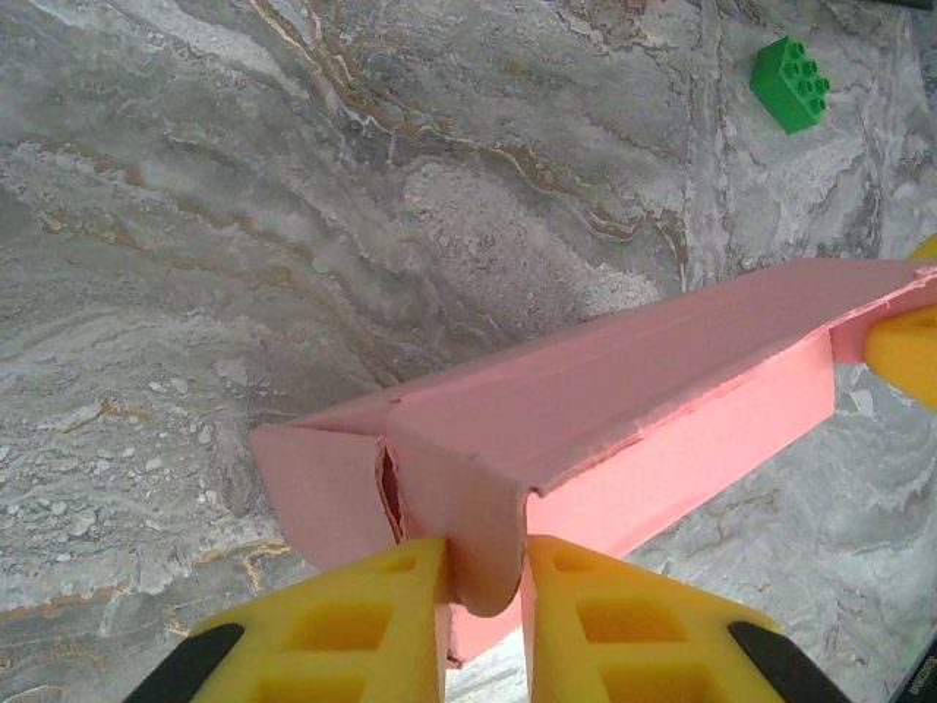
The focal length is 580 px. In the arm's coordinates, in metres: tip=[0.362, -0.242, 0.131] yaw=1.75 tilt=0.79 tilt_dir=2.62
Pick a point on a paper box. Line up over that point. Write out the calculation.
Paper box: pixel (615, 410)
Spot straight below the gripper: (483, 568)
Error right in the image ~ 0.014 m
Error up in the image ~ 0.026 m
Image right, in the arm's axes = (cos(yaw), sin(yaw)) = (cos(1.75), sin(1.75)) = (-0.178, 0.984)
Image up, in the arm's axes = (-sin(yaw), cos(yaw)) = (-0.984, -0.178)
Move = error right * image right + error up * image up = 0.014 * (-0.178, 0.984) + 0.026 * (-0.984, -0.178) = (-0.028, 0.009) m
Target = tip + move = (0.362, -0.242) + (-0.028, 0.009) = (0.334, -0.233) m
Distance to move = sqrt((-0.028)**2 + 0.009**2) = 0.029 m
Lined up before moving (within 0.02 m)? 0.029 >= 0.02, so no
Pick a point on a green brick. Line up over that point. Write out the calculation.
Green brick: pixel (791, 82)
Spot straight below the gripper: (483, 568)
Error right in the image ~ 0.278 m
Error up in the image ~ 0.228 m
Image right, in the arm's axes = (cos(yaw), sin(yaw)) = (cos(1.75), sin(1.75)) = (-0.178, 0.984)
Image up, in the arm's axes = (-sin(yaw), cos(yaw)) = (-0.984, -0.178)
Move = error right * image right + error up * image up = 0.278 * (-0.178, 0.984) + 0.228 * (-0.984, -0.178) = (-0.274, 0.233) m
Target = tip + move = (0.362, -0.242) + (-0.274, 0.233) = (0.088, -0.009) m
Distance to move = sqrt((-0.274)**2 + 0.233**2) = 0.360 m
Lined up before moving (within 0.02 m)? 0.360 >= 0.02, so no
